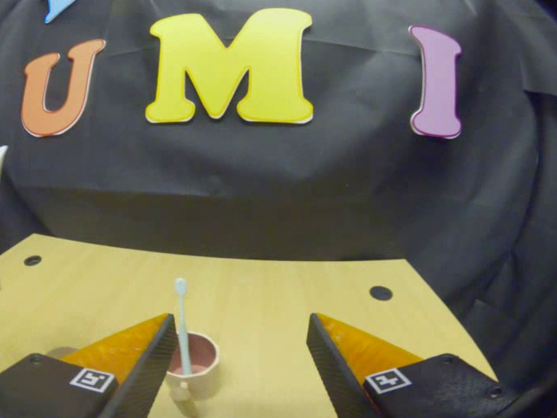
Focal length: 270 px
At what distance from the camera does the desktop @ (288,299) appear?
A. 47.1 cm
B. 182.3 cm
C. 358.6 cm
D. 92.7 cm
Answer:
A.
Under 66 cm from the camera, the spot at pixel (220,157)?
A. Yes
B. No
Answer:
A.
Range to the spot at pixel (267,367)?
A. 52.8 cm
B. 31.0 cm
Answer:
B.
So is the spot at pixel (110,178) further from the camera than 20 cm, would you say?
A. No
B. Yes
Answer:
B.
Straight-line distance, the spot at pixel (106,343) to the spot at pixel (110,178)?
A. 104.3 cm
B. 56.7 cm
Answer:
B.
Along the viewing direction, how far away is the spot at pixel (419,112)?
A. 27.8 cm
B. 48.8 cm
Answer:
B.
